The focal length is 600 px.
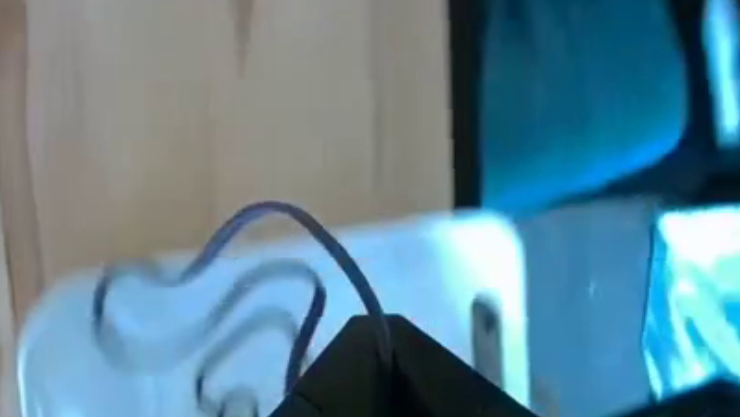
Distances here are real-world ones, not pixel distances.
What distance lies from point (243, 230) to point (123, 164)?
0.06m

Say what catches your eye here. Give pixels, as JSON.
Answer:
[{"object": "thin dark band", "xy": [329, 241]}]

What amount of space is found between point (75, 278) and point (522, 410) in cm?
21.9

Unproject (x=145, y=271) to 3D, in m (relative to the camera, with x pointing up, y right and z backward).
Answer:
(-0.027, -0.098, -0.254)

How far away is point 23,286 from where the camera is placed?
227 mm

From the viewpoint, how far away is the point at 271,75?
28.4cm

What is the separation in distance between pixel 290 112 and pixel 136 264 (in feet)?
0.33

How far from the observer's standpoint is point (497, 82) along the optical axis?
369mm

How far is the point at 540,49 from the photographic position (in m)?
0.39

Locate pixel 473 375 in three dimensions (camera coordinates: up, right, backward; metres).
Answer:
(-0.022, 0.014, -0.080)

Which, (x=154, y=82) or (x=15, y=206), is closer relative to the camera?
(x=15, y=206)

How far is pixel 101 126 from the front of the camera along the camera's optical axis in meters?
0.24

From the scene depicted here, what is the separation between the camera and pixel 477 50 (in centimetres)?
35.3

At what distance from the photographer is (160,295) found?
10.12 inches

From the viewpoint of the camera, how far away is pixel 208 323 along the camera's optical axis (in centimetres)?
27.0

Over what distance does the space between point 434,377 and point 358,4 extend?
262 millimetres

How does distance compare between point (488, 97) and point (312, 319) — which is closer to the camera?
point (312, 319)
